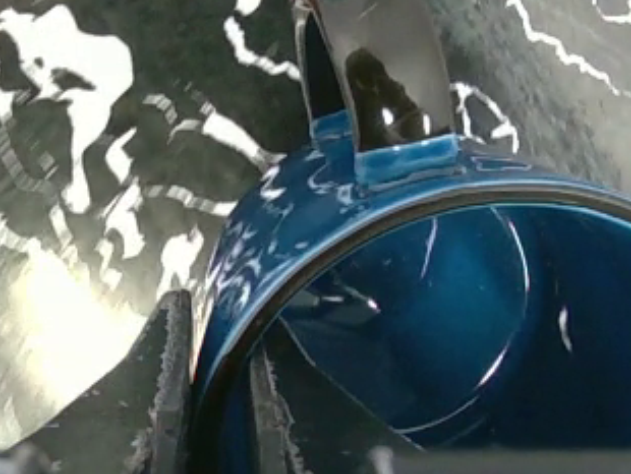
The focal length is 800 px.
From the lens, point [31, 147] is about 22.0 centimeters away.
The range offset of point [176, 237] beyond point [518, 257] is 5.5 centimeters.
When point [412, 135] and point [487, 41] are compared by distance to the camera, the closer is point [412, 135].
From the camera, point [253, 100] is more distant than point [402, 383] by 4.2 centimeters.
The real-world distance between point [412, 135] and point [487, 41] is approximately 11.7 centimeters.
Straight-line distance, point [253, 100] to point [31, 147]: 6.5 centimeters.
